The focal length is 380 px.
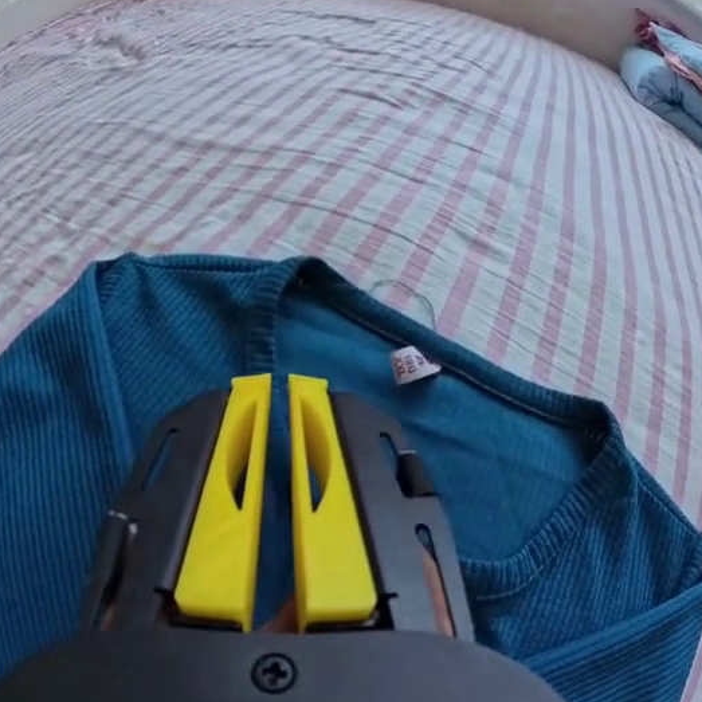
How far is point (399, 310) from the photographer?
346 mm

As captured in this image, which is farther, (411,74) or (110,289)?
(411,74)

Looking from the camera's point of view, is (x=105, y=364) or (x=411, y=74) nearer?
(x=105, y=364)

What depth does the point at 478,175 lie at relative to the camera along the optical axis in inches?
19.21

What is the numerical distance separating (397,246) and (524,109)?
1.835ft

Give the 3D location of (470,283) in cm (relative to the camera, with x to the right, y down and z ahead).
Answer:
(12.2, -6.8, 37.8)

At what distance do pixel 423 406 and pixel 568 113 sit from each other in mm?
829

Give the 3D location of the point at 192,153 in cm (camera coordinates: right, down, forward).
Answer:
(-21.7, -29.3, 47.9)

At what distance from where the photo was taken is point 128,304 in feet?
1.03

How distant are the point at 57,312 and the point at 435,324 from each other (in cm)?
35.0

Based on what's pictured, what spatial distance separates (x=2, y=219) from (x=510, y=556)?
74.9 cm

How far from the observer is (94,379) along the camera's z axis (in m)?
0.26

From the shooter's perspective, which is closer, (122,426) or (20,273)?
(122,426)

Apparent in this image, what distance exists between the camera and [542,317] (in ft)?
1.22

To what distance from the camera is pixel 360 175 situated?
457mm

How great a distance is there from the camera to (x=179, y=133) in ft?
1.67

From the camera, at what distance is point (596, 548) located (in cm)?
25.2

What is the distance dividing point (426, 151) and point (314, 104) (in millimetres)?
216

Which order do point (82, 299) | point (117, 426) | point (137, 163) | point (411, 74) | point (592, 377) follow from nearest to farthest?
1. point (117, 426)
2. point (82, 299)
3. point (592, 377)
4. point (137, 163)
5. point (411, 74)

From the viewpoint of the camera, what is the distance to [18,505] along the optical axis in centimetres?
19.9

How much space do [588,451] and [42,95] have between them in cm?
126.8

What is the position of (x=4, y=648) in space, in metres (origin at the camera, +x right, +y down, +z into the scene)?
(-0.244, 0.218, 0.139)

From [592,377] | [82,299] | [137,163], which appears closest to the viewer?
[82,299]
